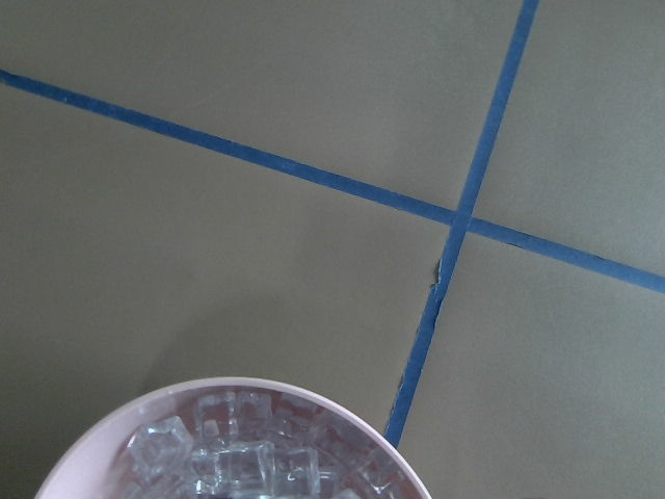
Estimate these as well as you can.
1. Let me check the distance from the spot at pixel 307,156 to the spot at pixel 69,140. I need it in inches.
6.7 inches
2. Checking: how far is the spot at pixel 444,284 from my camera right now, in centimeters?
31.2 centimeters
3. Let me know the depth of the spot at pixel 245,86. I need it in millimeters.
336 millimeters
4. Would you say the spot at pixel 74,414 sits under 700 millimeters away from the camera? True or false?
true
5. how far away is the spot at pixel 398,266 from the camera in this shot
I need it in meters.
0.315 meters
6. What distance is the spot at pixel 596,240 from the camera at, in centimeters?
30.9 centimeters
